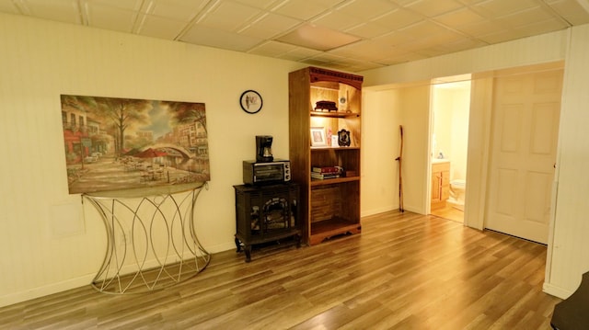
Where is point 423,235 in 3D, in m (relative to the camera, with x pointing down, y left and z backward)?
(0.99, -1.81, -4.13)

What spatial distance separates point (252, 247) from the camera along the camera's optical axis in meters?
3.68

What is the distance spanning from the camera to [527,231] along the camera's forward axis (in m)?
3.94

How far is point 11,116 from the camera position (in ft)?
8.03

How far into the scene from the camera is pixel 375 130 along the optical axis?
5078 mm

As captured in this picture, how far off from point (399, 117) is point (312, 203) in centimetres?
243

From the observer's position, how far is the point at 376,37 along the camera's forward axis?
2.97m

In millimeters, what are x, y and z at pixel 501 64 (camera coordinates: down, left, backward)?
(-1052, -2166, -3088)

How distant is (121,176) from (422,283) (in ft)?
10.2

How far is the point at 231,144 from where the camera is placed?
11.7ft

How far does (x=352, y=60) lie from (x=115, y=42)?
8.91 feet

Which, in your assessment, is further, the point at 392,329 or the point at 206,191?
the point at 206,191

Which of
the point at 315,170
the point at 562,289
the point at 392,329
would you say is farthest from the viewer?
the point at 315,170

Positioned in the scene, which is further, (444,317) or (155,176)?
(155,176)

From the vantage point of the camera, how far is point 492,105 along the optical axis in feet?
13.6

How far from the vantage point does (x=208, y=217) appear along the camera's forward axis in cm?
347

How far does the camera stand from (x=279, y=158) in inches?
155

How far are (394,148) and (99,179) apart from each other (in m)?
4.52

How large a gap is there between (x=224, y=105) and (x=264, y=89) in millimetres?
589

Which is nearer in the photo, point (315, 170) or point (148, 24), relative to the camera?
point (148, 24)

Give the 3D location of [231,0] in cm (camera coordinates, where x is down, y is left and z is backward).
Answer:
(-121, 46, -216)

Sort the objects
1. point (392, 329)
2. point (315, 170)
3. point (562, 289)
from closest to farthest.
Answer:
point (392, 329) < point (562, 289) < point (315, 170)

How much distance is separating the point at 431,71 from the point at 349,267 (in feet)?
8.56
